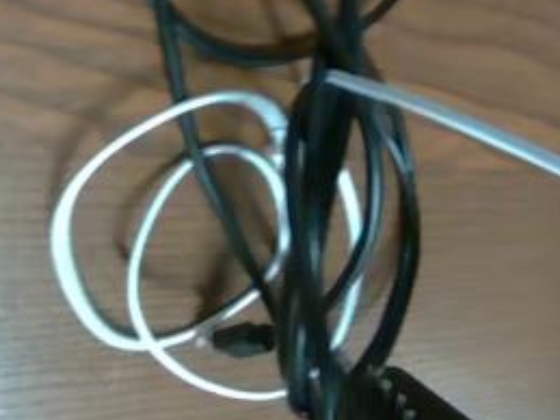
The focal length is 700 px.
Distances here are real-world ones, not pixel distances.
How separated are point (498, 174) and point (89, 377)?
0.20m

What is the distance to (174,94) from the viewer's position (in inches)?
8.86

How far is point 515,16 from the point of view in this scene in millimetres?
311

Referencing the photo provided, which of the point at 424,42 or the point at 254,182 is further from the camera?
the point at 424,42

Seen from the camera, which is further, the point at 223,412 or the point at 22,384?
the point at 223,412

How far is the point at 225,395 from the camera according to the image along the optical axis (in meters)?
0.28

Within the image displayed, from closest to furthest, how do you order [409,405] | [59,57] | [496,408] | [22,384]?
[409,405]
[59,57]
[22,384]
[496,408]

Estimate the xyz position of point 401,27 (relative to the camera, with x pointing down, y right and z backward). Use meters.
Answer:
(-0.070, 0.045, -0.276)

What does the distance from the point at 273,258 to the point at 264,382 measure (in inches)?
2.12

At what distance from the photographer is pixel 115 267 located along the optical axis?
0.23 metres

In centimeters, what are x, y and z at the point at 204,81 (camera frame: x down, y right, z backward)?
(-4.3, -2.6, -23.2)

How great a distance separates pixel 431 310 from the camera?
33.9cm

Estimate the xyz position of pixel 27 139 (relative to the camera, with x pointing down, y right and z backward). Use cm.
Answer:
(-2.1, -7.6, -20.2)

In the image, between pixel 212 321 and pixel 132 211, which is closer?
pixel 132 211

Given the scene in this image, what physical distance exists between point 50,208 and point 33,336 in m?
0.04

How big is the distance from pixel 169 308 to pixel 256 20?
0.11 meters

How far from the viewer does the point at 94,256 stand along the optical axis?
22.8 centimetres

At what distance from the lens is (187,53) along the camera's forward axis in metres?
0.23

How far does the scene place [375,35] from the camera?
0.27 meters

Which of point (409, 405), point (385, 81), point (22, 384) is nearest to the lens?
point (409, 405)

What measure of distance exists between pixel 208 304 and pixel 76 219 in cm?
6.6

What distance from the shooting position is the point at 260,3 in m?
0.23

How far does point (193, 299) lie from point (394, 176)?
9.7 cm
